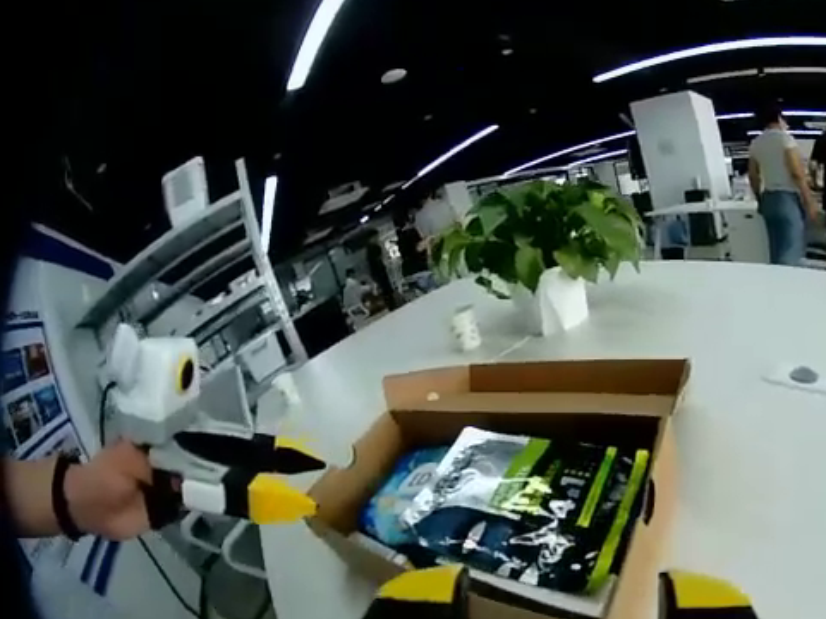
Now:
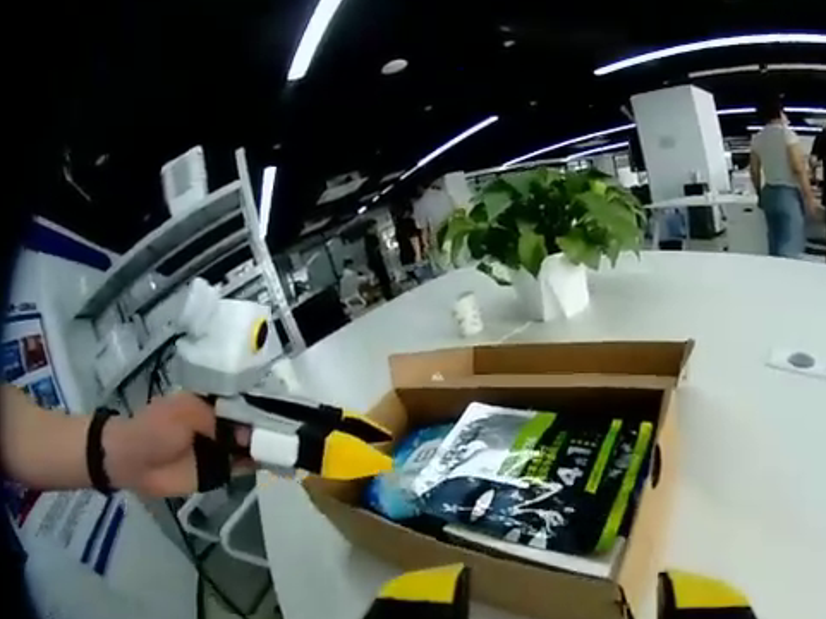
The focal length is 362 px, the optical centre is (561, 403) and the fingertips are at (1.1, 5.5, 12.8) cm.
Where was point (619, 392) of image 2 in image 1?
[614, 418]
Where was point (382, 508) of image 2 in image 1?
[377, 533]
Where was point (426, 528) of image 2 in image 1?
[420, 558]
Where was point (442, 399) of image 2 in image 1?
[437, 421]
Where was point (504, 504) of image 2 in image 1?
[495, 537]
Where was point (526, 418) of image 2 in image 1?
[520, 445]
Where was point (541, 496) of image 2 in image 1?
[532, 529]
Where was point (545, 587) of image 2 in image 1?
out of view
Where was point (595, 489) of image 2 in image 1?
[587, 522]
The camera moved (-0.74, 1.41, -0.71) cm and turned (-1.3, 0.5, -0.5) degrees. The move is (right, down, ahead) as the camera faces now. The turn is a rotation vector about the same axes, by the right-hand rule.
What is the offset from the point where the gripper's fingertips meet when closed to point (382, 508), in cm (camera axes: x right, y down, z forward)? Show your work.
In image 1: (377, 533)
Lens distortion: too large to triangulate
Depth by eye ~ 28.9 cm
Right of the camera ~ -16.2 cm
Down from the camera ~ 9.5 cm
Offset = (right, down, depth) - fingertips = (-16.2, 9.5, 28.9) - (1.1, 5.5, 12.8) = (-17.3, 4.0, 16.1) cm
Between the fingers? no
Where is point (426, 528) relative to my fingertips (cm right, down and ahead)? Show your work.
In image 1: (420, 558)
Lens distortion: too large to triangulate
Depth by eye ~ 25.1 cm
Right of the camera ~ -10.3 cm
Down from the camera ~ 9.6 cm
Offset = (right, down, depth) - fingertips = (-10.3, 9.6, 25.1) - (1.1, 5.5, 12.8) = (-11.4, 4.1, 12.3) cm
Between the fingers? no
